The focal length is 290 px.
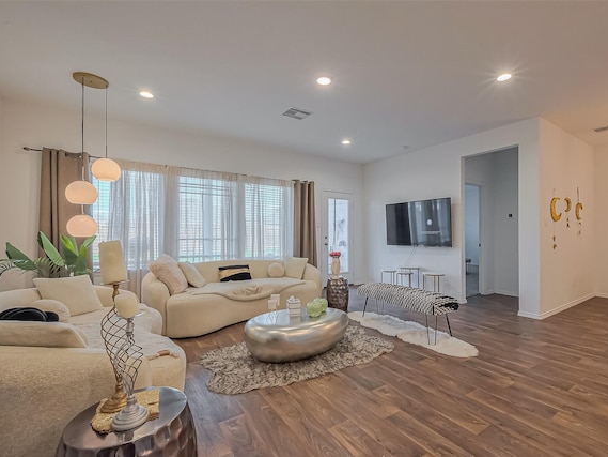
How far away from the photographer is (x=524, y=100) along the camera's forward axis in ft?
11.5

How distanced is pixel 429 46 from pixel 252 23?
1481mm

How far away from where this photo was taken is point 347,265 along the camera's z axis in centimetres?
669

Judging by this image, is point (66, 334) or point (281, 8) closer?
point (66, 334)

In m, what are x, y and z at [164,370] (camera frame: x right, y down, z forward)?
(-0.84, 0.86, 1.75)

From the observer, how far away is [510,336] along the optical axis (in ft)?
11.1

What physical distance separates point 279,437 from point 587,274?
640cm

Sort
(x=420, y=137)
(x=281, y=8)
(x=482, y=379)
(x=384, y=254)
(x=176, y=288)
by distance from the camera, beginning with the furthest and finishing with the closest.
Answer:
(x=384, y=254)
(x=420, y=137)
(x=176, y=288)
(x=482, y=379)
(x=281, y=8)

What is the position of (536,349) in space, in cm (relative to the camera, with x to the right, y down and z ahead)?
(245, 127, 303)

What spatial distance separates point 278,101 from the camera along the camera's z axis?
3514 millimetres

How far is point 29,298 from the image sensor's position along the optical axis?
2.63m

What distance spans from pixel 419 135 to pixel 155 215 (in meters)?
4.42

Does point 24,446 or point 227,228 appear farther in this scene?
point 227,228

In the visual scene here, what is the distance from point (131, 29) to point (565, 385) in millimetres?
4453

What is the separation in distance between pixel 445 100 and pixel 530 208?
2087mm

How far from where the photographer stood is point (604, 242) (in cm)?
542

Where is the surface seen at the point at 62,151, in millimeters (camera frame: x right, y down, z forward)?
(-3122, -996, 3764)

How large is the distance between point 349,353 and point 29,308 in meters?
2.67

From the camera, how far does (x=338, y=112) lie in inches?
152

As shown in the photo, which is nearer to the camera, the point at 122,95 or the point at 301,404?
the point at 301,404

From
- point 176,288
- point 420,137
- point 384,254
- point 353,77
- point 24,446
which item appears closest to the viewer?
point 24,446

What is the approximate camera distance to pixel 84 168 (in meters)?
3.87

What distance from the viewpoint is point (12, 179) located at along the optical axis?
3.56 meters
